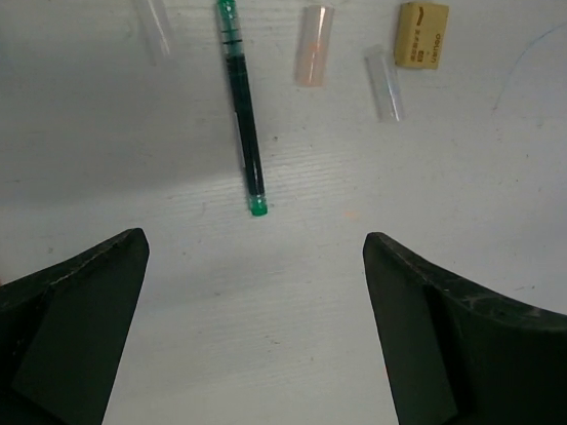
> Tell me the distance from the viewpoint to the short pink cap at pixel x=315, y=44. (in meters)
It's roughly 0.209m from the lens.
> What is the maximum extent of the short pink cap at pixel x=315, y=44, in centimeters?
4.0cm or so.
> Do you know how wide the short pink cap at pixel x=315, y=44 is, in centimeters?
Just about 1.7cm.
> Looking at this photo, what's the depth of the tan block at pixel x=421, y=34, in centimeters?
Looks like 20.9cm.
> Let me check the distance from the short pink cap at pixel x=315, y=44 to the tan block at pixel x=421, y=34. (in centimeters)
roughly 5.6cm
